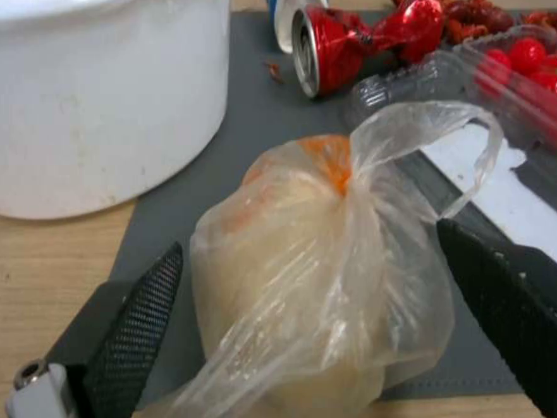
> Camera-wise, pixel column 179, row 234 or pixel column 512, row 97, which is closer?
pixel column 179, row 234
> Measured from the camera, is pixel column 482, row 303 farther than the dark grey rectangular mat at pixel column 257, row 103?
no
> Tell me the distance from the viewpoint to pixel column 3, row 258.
about 7.1 inches
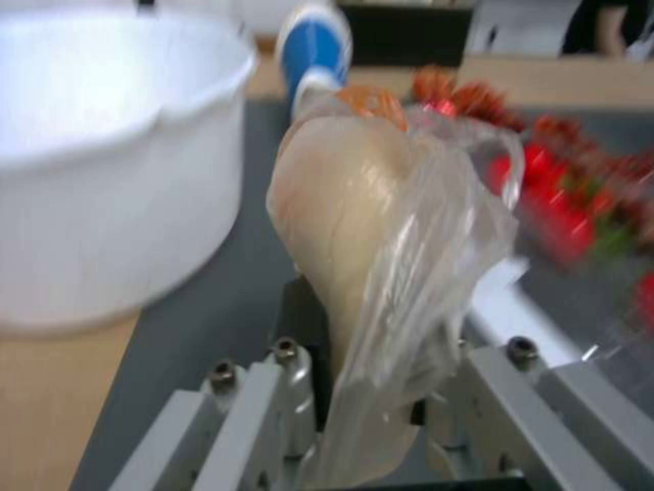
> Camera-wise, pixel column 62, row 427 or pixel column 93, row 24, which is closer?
pixel column 62, row 427
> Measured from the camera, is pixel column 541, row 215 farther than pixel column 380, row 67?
no
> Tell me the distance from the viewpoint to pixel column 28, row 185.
about 5.7 inches
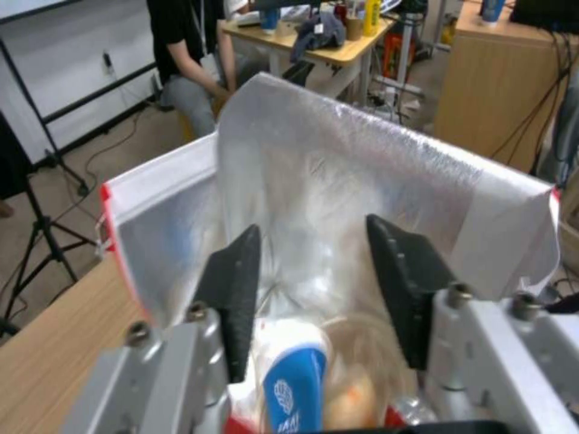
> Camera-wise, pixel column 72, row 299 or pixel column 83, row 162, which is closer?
pixel column 72, row 299
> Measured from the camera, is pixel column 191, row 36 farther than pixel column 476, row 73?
yes
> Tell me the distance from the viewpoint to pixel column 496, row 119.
about 53.0 inches
